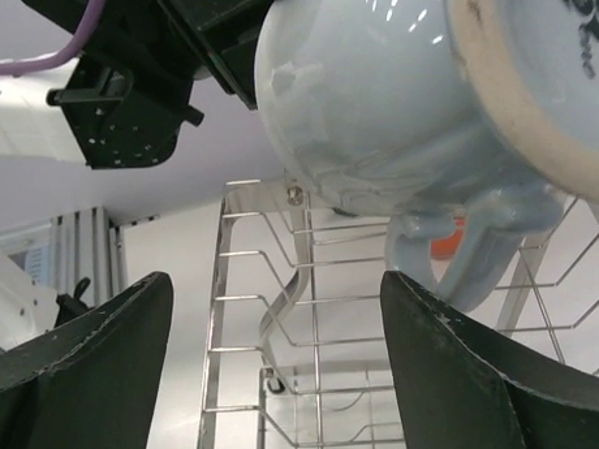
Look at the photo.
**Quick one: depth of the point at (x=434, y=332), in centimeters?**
10.2

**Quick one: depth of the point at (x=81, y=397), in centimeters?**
8.4

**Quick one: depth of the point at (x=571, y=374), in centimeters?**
8.0

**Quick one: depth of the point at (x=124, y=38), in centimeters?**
26.5

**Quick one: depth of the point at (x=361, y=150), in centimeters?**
12.8

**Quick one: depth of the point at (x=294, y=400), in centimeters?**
62.5

